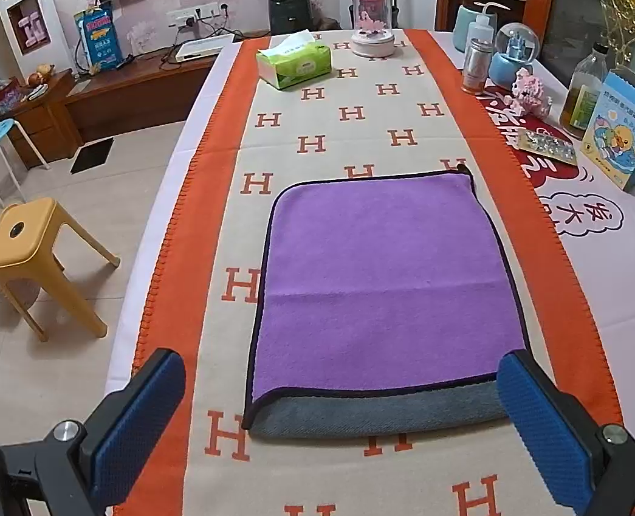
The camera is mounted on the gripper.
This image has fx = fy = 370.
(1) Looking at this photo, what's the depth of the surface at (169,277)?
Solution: 0.441m
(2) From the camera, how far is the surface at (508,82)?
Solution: 0.663m
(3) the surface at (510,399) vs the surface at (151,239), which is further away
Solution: The surface at (151,239)
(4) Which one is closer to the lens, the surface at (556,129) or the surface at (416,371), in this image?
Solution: The surface at (416,371)
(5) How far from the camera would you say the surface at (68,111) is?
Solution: 1.858m
